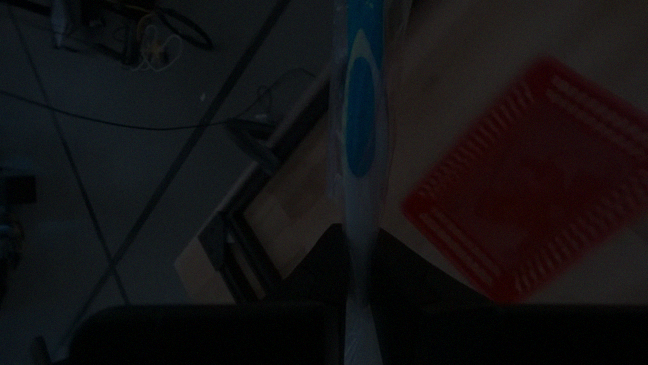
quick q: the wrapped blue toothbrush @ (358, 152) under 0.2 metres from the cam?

Yes

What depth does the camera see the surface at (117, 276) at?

2.32 metres

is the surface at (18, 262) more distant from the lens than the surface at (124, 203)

Yes

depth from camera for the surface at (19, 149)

3.29 metres

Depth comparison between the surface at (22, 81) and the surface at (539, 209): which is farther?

The surface at (22, 81)

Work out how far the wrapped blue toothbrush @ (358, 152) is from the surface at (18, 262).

4.71 metres

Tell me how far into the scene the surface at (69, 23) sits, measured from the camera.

2.26 metres

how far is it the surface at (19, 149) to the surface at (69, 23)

1.84 metres

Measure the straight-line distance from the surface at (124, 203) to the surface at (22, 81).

2.13 metres

